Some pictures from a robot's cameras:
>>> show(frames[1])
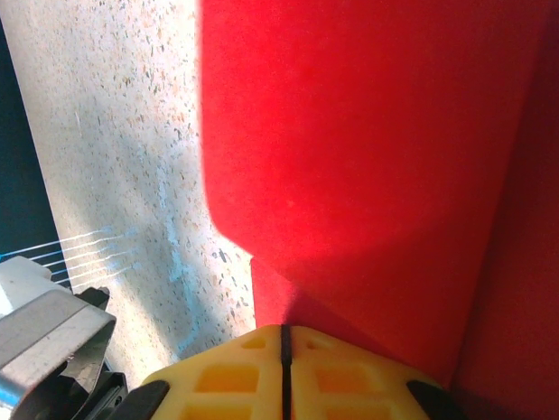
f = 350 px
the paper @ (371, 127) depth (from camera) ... 2.4 inches.
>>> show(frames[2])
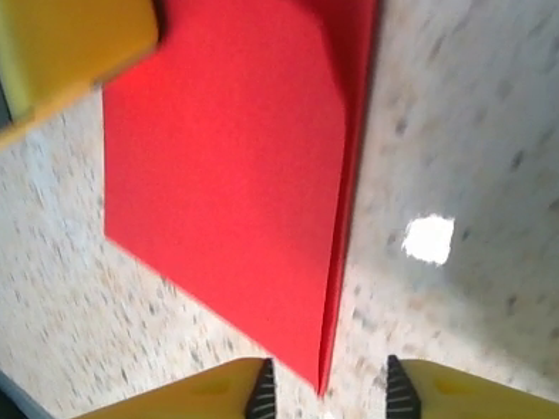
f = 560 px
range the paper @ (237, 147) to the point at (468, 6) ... 2.5 inches.
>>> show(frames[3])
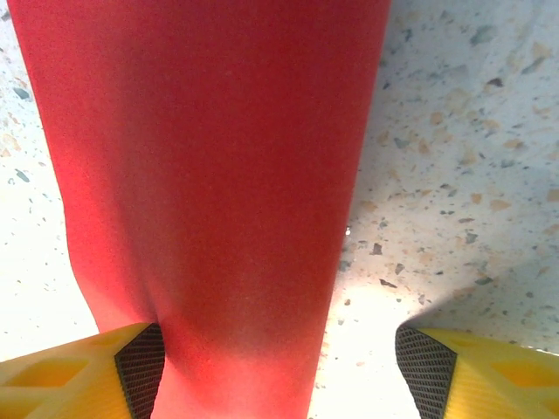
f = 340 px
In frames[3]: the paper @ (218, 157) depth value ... 2.8 inches.
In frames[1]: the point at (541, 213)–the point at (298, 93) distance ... 1.9 inches.
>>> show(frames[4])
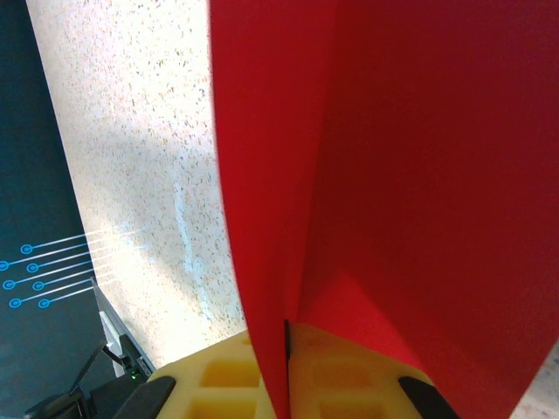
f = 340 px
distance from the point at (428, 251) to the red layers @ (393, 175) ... 0.9 inches.
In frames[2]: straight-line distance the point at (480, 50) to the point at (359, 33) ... 0.9 inches.
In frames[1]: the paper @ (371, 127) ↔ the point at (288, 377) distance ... 2.0 inches.
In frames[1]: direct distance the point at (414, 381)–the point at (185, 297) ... 4.7 inches.
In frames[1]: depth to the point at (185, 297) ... 6.3 inches.
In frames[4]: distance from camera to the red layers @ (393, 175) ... 3.7 inches.
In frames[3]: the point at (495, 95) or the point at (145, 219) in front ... The point at (495, 95).
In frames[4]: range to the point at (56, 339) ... 25.9 inches.
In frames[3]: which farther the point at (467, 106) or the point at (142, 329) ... The point at (142, 329).
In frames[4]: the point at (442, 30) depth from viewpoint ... 3.0 inches.
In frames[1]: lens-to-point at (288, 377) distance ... 2.7 inches.
